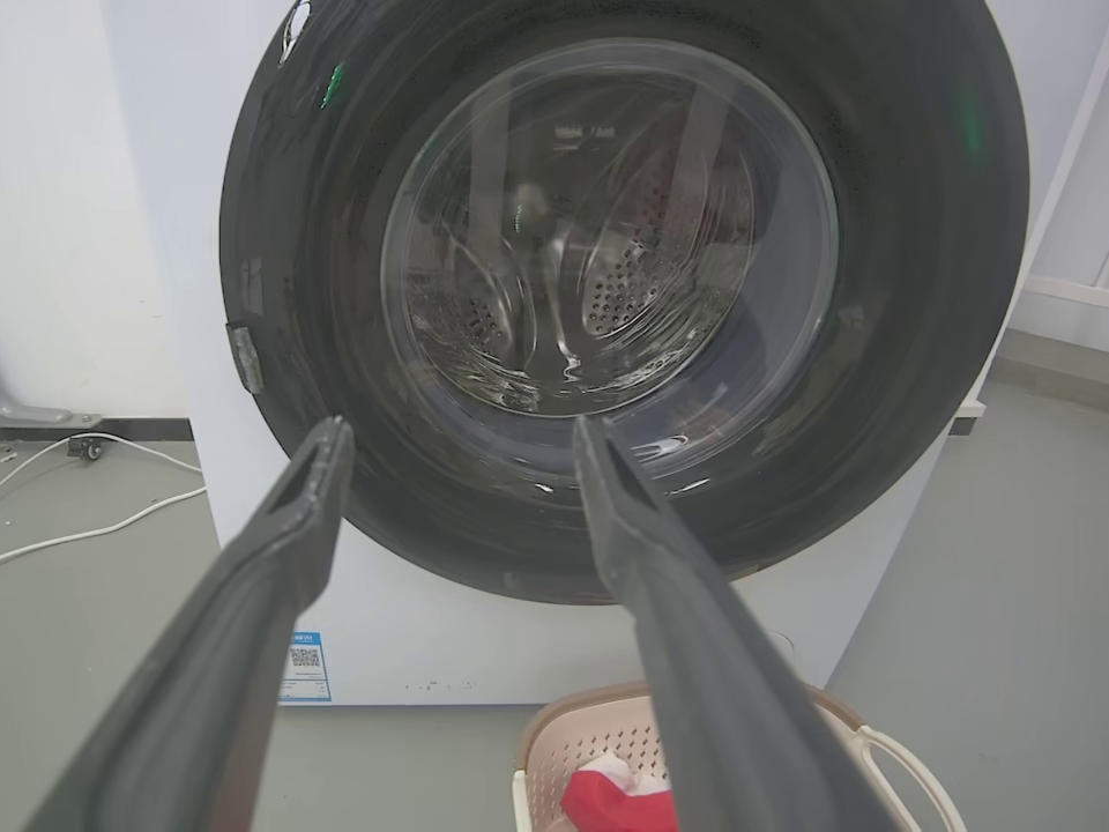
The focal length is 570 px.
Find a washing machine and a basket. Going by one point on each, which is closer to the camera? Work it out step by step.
Washing machine: at (646, 212), depth: about 41.7 cm
Basket: at (600, 720), depth: about 50.2 cm
Depths: 41.7 < 50.2
Answer: washing machine
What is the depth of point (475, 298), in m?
0.445
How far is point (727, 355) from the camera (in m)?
0.449
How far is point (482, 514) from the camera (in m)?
0.462
